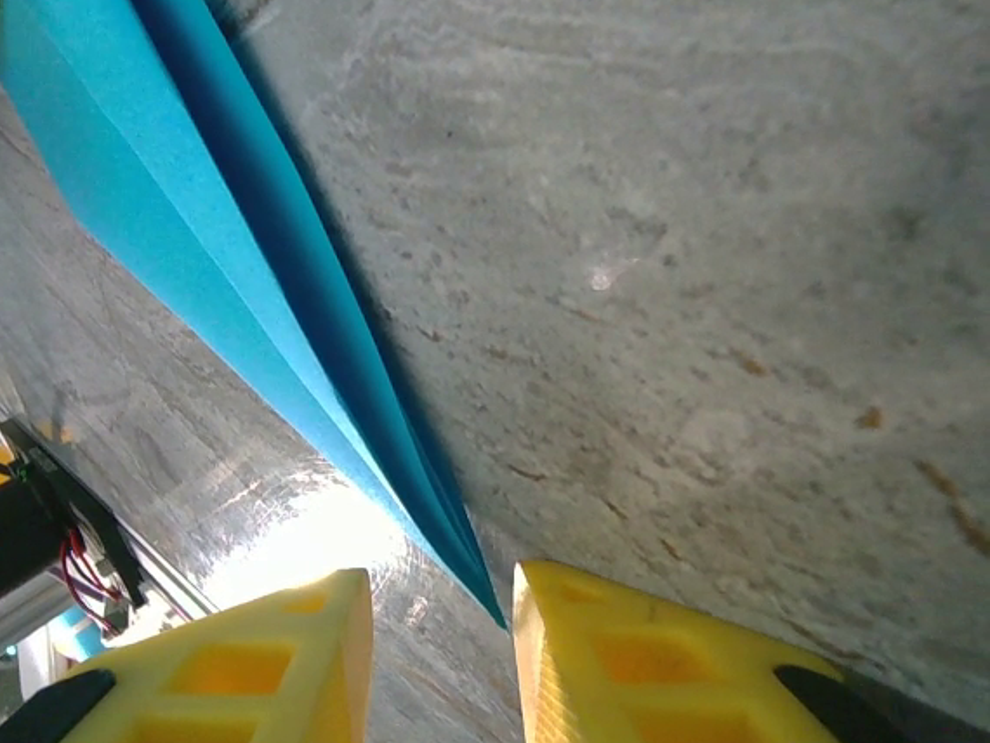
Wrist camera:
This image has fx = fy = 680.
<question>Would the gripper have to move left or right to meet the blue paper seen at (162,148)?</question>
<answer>It's left for the blue paper seen at (162,148).</answer>
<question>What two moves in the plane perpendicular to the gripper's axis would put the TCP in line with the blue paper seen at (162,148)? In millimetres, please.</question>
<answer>Move the gripper 44 mm to the left and 54 mm up.</answer>
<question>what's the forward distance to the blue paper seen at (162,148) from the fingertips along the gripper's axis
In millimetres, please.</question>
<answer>Approximately 41 mm.</answer>
